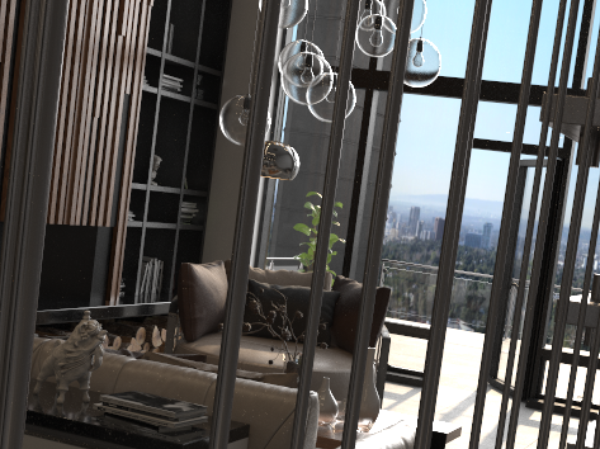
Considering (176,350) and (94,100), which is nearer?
(176,350)

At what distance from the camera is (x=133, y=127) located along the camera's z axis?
8.28 m

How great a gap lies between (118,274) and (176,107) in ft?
5.57

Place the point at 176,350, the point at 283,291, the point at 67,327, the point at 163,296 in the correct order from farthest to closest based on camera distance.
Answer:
1. the point at 163,296
2. the point at 67,327
3. the point at 283,291
4. the point at 176,350

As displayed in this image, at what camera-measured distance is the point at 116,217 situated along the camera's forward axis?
8222 mm

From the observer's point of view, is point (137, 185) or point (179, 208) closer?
point (137, 185)

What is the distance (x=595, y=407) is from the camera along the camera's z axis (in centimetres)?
849

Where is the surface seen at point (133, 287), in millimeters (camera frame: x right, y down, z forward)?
(-1299, 501, 8852)

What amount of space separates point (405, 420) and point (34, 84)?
157 inches

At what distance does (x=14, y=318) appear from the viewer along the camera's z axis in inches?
11.0

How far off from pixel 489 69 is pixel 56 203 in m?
3.63

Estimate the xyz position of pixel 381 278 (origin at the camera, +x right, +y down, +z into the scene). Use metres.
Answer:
(0.69, 0.46, 9.34)

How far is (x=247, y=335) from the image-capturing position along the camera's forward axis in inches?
300

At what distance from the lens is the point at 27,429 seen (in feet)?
10.7

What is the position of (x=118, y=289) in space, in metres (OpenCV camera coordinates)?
(-1.33, 0.49, 8.32)

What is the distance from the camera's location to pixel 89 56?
25.2 ft

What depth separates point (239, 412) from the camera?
3421 mm

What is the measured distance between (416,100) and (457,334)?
4.76 meters

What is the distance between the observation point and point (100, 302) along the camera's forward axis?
811 centimetres

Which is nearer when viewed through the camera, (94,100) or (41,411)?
(41,411)

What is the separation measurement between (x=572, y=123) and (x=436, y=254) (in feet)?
26.5

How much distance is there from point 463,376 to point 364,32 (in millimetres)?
5470

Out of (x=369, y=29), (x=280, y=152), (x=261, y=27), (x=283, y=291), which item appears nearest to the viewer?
(x=261, y=27)
